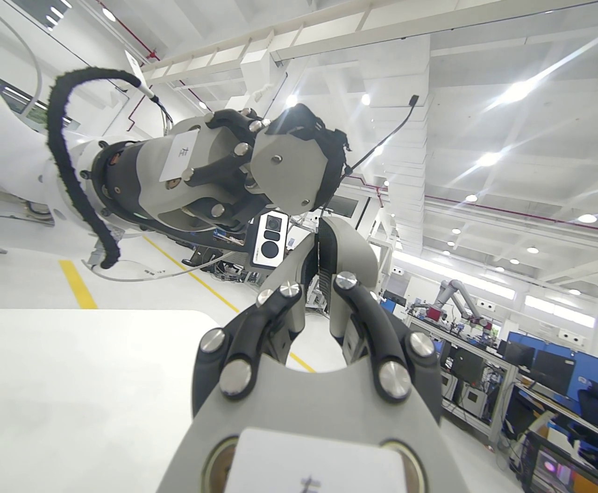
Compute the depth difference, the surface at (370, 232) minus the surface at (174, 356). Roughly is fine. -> The surface at (370, 232) is farther by 21 ft.
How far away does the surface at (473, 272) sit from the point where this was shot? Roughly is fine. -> About 19 ft.
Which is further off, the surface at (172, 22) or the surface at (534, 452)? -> the surface at (172, 22)
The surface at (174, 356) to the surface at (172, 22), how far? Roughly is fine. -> approx 24 ft
